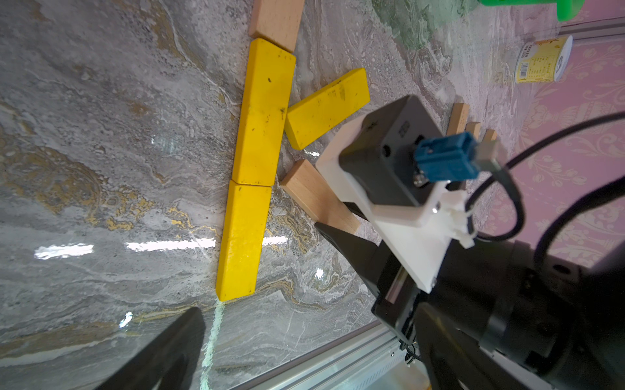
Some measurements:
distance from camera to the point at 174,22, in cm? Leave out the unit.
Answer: 12.4
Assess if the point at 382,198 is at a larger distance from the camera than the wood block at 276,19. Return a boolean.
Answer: False
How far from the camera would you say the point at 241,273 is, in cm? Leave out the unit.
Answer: 17.9
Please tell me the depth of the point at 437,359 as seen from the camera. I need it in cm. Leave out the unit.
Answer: 8.2
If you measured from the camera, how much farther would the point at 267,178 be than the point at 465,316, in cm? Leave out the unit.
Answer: 5.2
